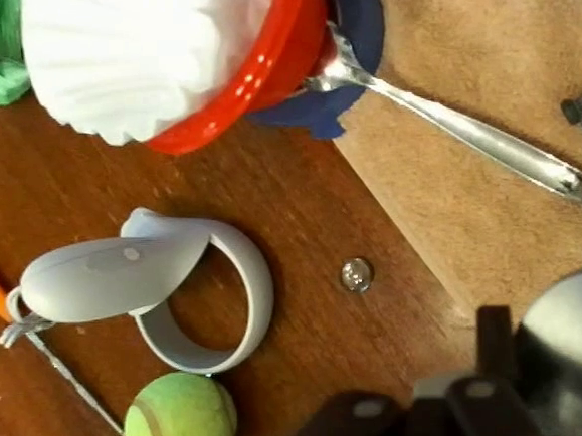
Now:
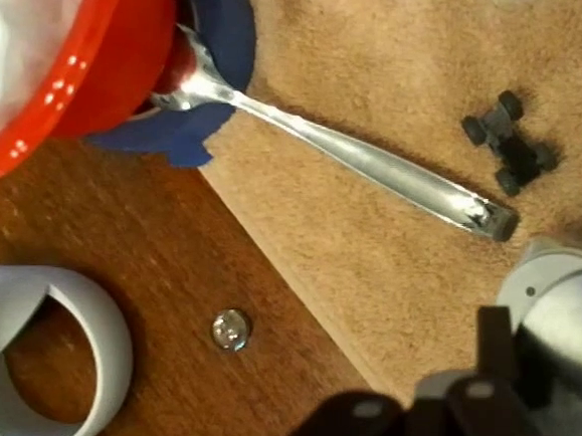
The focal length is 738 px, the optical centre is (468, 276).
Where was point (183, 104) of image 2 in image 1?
[324, 86]
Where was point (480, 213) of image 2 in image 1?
[571, 180]
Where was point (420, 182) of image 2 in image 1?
[522, 154]
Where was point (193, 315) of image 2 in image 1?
[324, 263]
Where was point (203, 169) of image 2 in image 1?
[336, 140]
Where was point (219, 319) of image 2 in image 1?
[347, 266]
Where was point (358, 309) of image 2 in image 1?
[465, 260]
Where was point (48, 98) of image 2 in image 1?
[240, 89]
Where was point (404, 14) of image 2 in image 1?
[512, 11]
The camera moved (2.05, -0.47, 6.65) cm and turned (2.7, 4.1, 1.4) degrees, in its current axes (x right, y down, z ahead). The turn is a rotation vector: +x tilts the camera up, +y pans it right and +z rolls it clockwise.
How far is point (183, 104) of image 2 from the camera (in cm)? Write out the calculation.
Same point in image 1: (324, 86)
Lens distortion: small
Without the rotation = (324, 86) rotated by (-2.7, -4.1, -1.4) degrees = (266, 124)
Shift in x = 266 - 183 = 83 px
Pixels from centre = 266 - 468 = -202 px
Depth = (focal length * move right - pixels from centre * move ahead) / shift = (738 * 2.05 - (-202) * 6.65) / 83 = (1512.9 - (-1343.3)) / 83 = 2856.2 / 83 = 34.4 cm
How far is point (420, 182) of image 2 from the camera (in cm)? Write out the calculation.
Same point in image 1: (522, 154)
Lens distortion: small
Without the rotation = (522, 154) rotated by (-2.7, -4.1, -1.4) degrees = (466, 189)
Shift in x = 466 - 420 = 46 px
Pixels from centre = 466 - 468 = -2 px
Depth = (focal length * move right - pixels from centre * move ahead) / shift = (738 * 2.05 - (-2) * 6.65) / 46 = (1512.9 - (-13.3)) / 46 = 1526.2 / 46 = 33.2 cm
